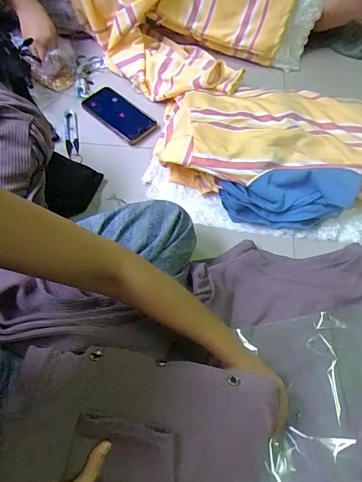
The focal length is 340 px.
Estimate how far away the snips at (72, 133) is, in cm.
70.0
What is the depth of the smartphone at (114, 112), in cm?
73.6
